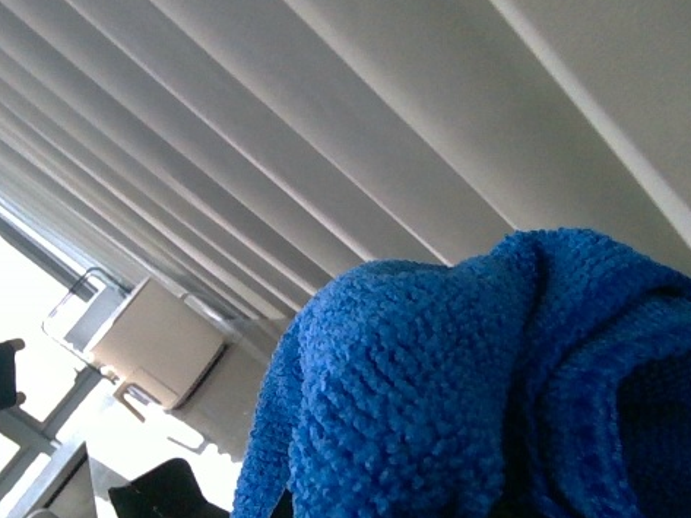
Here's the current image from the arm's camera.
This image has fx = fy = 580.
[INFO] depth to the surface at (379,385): 66 mm
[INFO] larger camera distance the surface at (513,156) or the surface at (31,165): the surface at (31,165)
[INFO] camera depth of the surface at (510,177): 469 mm
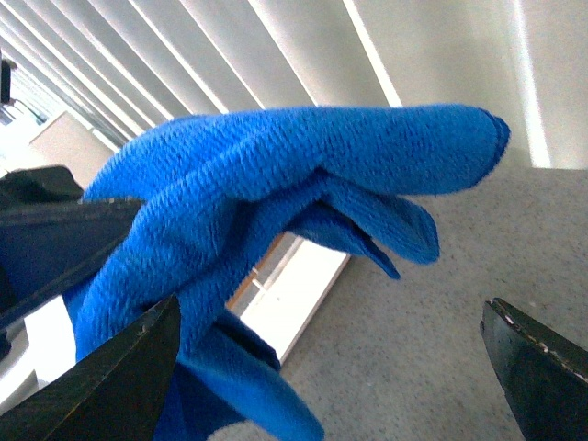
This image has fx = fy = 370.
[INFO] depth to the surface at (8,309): 133 mm
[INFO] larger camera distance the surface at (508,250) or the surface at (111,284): the surface at (508,250)
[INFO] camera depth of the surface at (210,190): 104 mm
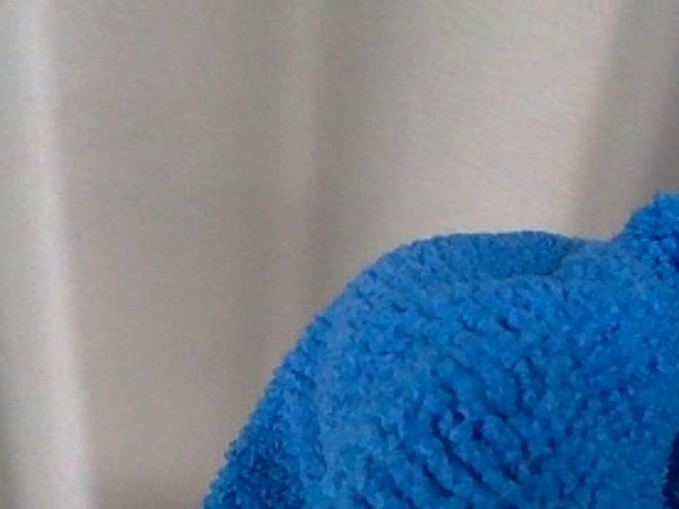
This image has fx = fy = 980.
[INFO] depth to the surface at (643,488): 72 mm
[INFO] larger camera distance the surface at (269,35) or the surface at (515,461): the surface at (269,35)
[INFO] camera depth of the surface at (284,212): 408 mm
